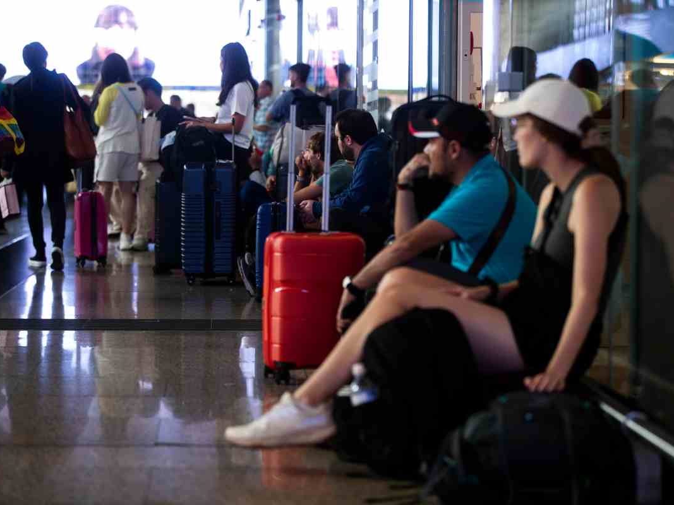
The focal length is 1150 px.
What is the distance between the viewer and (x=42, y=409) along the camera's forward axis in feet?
13.9

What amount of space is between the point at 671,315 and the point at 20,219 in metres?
12.9

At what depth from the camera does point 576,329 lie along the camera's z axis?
10.3 ft

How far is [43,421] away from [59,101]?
18.0ft

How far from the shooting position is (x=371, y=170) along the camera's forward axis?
627 centimetres

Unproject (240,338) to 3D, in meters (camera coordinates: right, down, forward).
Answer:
(-0.50, 0.45, 5.95)

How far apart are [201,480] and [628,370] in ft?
4.55

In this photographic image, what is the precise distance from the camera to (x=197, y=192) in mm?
8128

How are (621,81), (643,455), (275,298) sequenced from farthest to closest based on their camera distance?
(275,298) > (621,81) > (643,455)

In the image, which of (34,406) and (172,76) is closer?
(34,406)

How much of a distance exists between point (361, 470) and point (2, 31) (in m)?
18.4

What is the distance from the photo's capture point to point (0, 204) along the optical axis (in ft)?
28.2

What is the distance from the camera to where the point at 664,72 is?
364cm

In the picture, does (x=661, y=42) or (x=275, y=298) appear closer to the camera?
(x=661, y=42)

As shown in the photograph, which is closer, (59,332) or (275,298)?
(275,298)

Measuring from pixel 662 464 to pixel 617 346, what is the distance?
89cm

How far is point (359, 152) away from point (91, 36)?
1471 centimetres

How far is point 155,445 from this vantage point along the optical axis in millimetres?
3732

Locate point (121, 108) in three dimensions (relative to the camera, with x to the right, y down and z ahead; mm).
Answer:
(-2000, -1340, 10624)

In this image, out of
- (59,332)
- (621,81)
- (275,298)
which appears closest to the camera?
(621,81)

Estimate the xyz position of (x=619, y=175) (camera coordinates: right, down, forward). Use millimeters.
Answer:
(803, -218, 3260)

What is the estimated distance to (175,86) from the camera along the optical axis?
20.7 m

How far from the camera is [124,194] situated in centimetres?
1102
